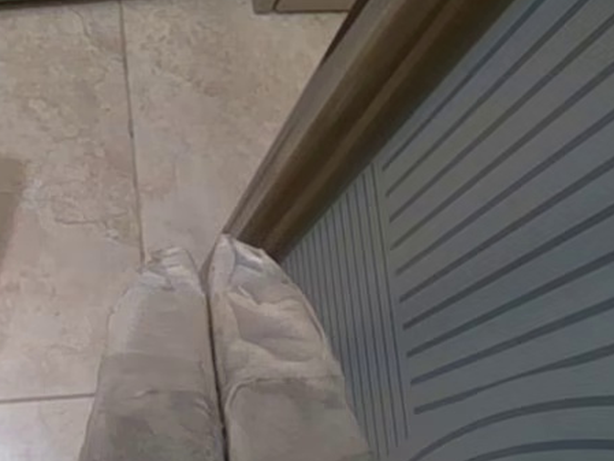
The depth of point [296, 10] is 88.6 cm.
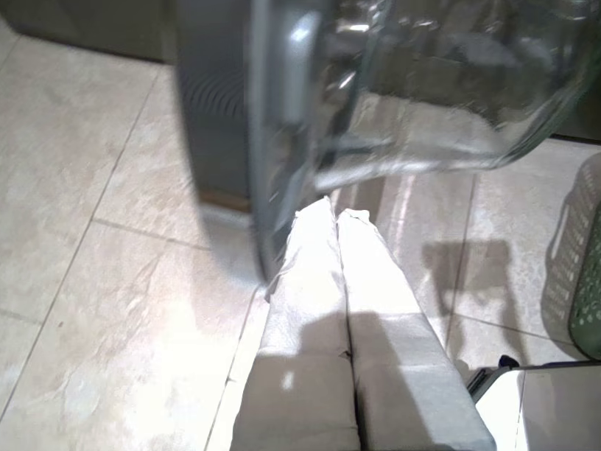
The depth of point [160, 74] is 102.1 cm.
